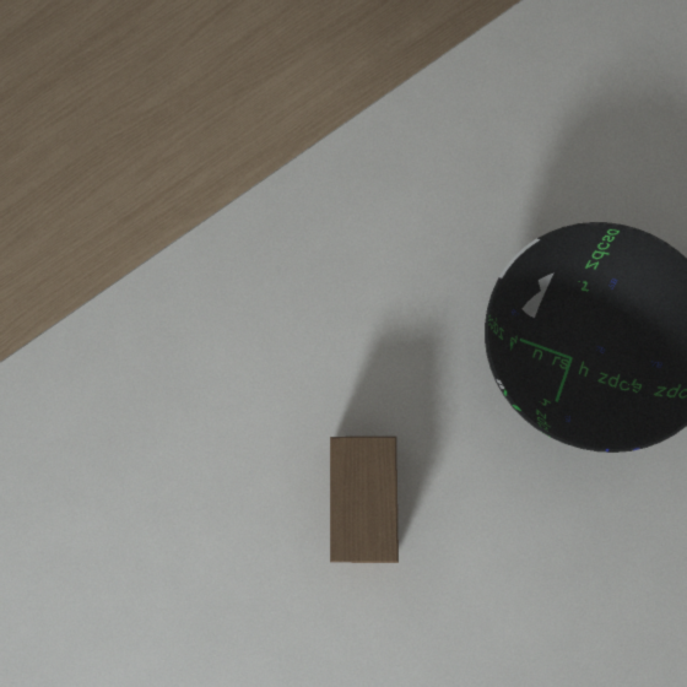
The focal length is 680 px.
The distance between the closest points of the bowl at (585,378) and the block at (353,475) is 7.2 cm.
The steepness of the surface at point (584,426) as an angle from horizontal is 53°.
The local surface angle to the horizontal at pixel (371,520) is 0°.
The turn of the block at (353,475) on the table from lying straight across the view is 90°.
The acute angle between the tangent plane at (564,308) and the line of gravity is 90°.
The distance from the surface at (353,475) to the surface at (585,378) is 17.9 cm.
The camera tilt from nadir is 11°.
